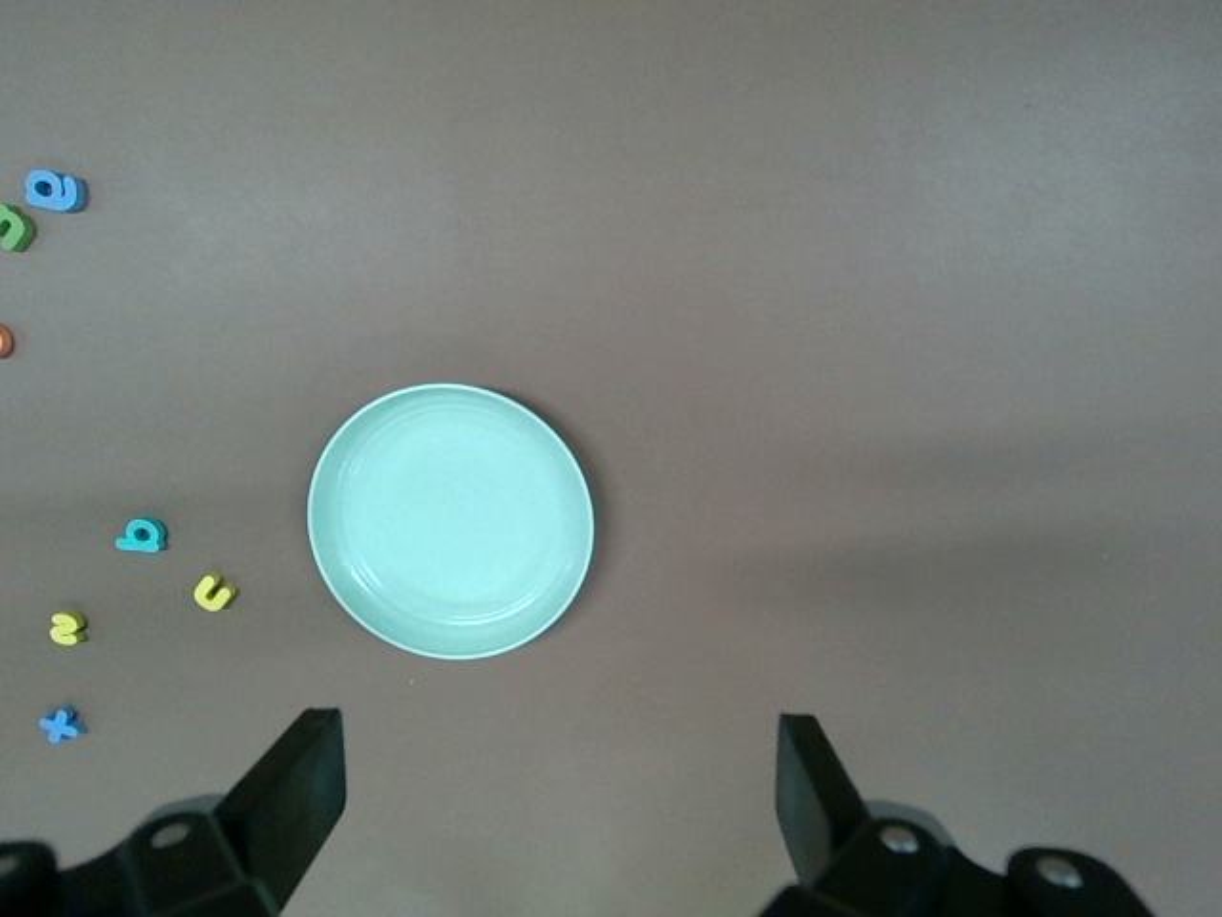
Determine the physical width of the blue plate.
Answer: approx. 19.8 cm
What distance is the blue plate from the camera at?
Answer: approx. 52.9 cm
